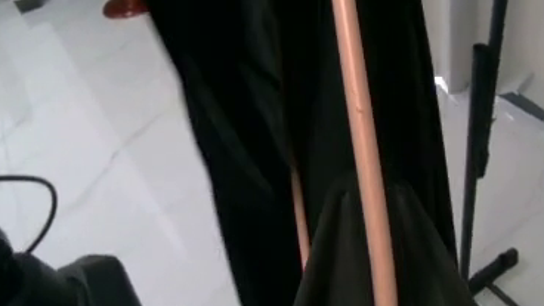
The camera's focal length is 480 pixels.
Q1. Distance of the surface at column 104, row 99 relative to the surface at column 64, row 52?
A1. 0.6 m.

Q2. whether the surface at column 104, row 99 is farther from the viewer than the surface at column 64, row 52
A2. No.

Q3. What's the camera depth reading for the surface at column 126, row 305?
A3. 0.5 m.

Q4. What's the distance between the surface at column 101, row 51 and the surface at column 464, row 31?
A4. 1.9 m.

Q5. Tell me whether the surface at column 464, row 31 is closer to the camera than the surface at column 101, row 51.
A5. Yes.

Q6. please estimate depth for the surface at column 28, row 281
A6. 0.4 m.

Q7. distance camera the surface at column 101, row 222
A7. 1.7 m.

